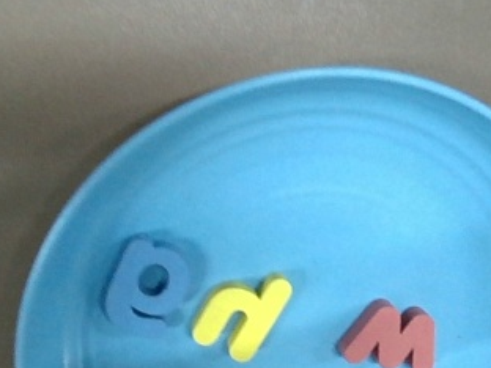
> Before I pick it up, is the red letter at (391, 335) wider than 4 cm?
no
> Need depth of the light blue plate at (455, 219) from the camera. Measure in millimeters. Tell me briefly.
Measured from the camera, the light blue plate at (455, 219) is 213 mm away.
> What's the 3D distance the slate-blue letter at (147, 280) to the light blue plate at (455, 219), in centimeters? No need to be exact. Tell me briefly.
Straight-line distance, the slate-blue letter at (147, 280) to the light blue plate at (455, 219): 11 cm.
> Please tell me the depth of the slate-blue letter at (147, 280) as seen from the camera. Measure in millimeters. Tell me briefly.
The range from the camera to the slate-blue letter at (147, 280) is 201 mm.
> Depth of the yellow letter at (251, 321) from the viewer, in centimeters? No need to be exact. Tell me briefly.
The z-distance from the camera to the yellow letter at (251, 321) is 21 cm.
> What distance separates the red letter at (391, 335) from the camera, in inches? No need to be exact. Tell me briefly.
Along the camera's viewing axis, the red letter at (391, 335) is 9 in out.
